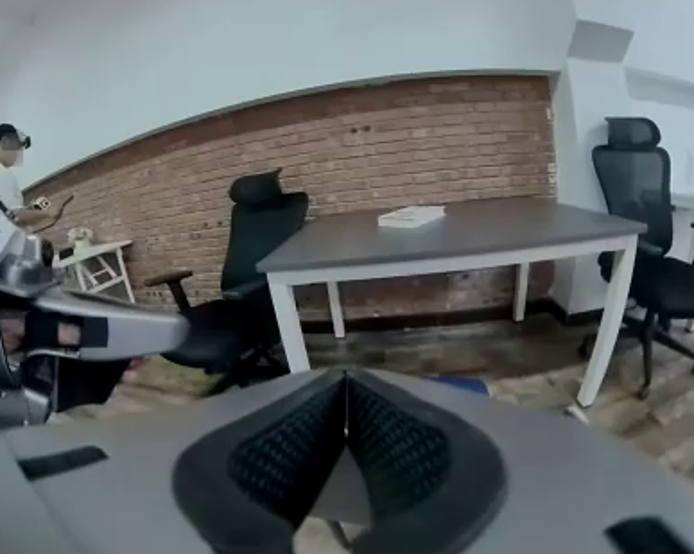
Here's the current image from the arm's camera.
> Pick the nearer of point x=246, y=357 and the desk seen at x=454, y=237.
Pretty sure it's the desk seen at x=454, y=237.
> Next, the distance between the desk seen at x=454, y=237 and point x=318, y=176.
Roughly 0.889m.
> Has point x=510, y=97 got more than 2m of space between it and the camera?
No.
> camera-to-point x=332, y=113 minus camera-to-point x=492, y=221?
0.370m, approximately.
